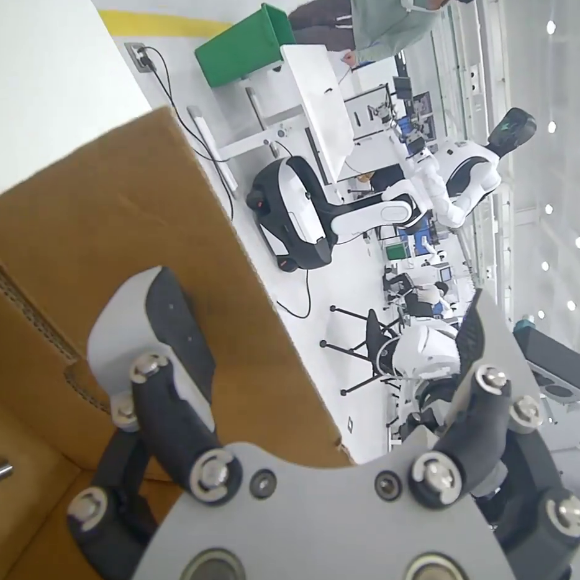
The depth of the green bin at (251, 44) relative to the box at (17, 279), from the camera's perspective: farther.
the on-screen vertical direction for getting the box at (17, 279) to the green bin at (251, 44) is up
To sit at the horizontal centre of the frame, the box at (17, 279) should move right.
